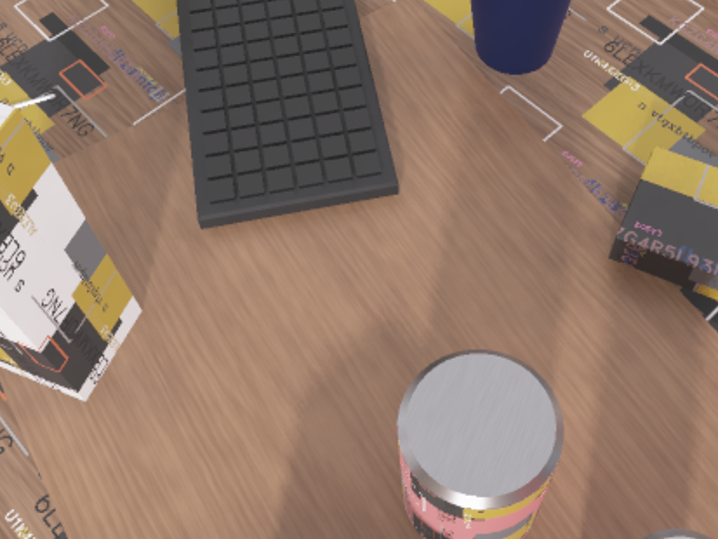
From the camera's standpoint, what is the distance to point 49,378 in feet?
1.70

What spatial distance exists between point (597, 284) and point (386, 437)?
161 mm

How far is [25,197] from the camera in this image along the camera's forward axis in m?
0.42

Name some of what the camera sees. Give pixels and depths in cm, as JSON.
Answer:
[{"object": "cup", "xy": [522, 4], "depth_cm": 56.3}, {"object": "box", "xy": [706, 230], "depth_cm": 53.0}, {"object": "can", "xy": [477, 451], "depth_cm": 38.9}, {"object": "keyboard", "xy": [268, 30], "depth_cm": 65.0}]

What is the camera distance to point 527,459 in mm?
385

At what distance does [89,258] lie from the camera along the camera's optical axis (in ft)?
1.59

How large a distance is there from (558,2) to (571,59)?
0.245 feet

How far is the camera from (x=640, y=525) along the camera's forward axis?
47.5cm

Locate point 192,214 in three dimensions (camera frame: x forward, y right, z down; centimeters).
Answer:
(59.2, -10.9, -3.6)

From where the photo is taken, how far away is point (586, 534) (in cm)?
47.5

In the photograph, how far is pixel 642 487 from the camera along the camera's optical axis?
48.4cm

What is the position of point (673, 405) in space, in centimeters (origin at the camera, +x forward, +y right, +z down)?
(50.6, 18.0, 7.8)

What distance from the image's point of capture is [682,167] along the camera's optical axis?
0.55 m
